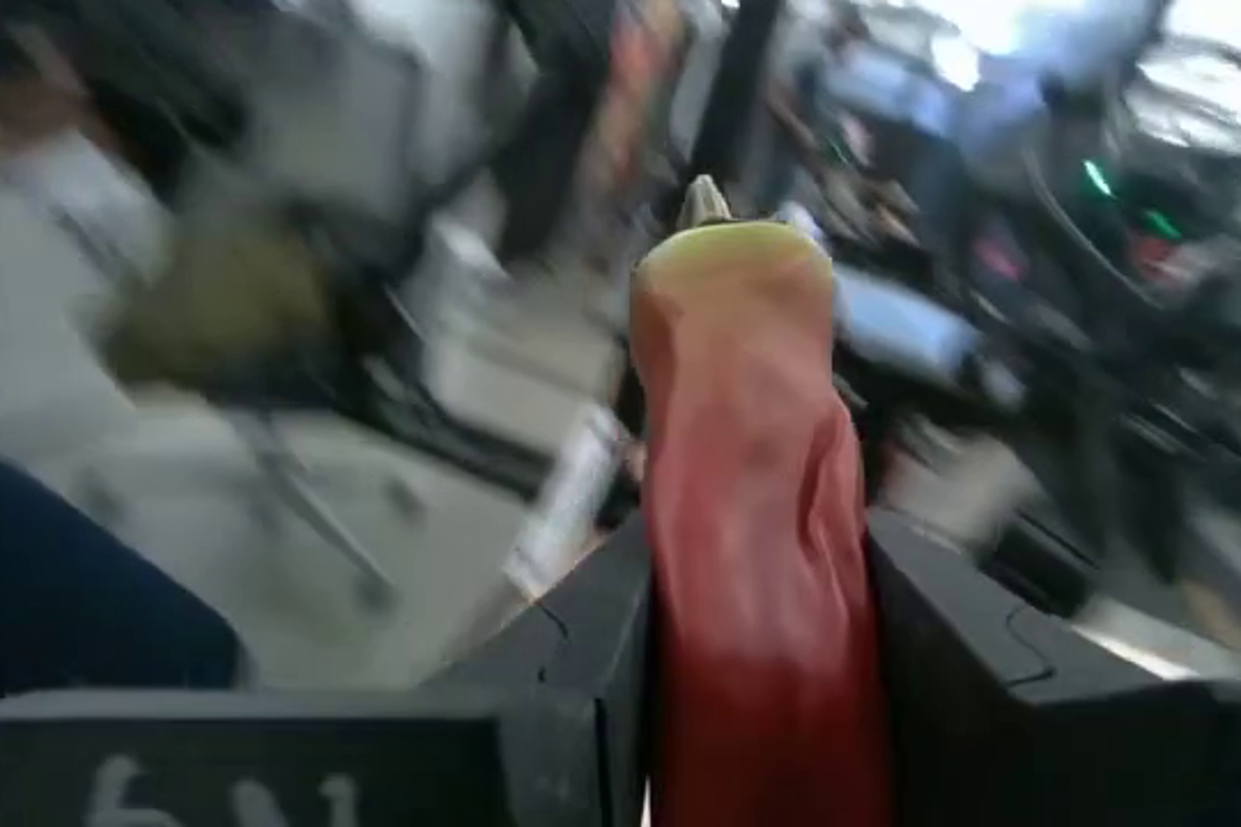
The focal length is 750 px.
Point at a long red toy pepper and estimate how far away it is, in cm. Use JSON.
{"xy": [771, 722], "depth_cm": 7.7}
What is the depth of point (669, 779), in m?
0.08
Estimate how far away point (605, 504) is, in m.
0.59
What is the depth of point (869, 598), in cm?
8.8
